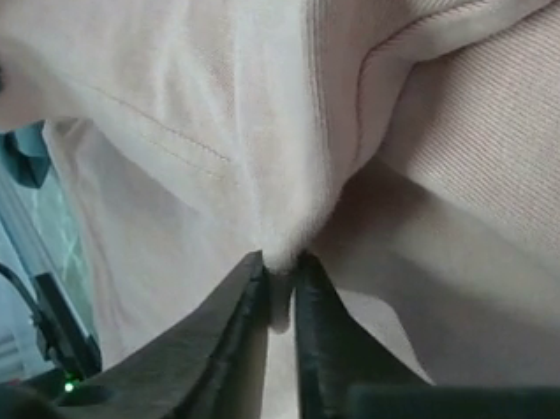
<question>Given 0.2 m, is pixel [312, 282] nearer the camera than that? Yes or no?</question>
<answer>Yes.</answer>
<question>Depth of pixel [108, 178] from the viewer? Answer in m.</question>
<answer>0.280 m.</answer>
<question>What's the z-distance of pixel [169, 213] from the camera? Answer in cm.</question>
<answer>24.0 cm.</answer>
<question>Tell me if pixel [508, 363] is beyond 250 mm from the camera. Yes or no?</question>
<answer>No.</answer>
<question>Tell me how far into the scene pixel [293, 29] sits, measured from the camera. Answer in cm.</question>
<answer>11.0 cm.</answer>
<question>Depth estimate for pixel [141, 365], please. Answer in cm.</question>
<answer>8.9 cm.</answer>
